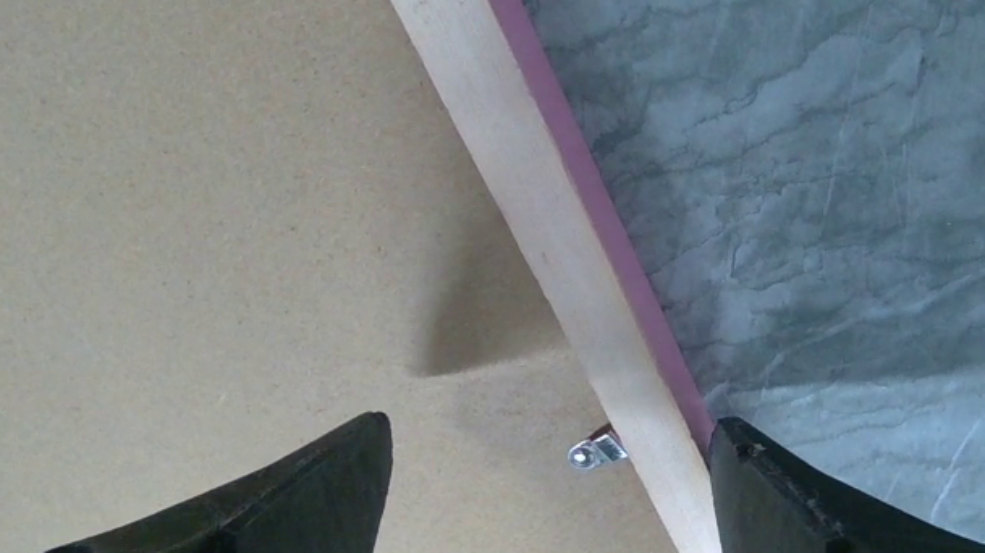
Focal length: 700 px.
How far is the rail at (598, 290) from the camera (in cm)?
15.2
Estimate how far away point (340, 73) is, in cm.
14.2
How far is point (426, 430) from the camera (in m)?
0.184
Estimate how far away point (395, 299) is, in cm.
16.6
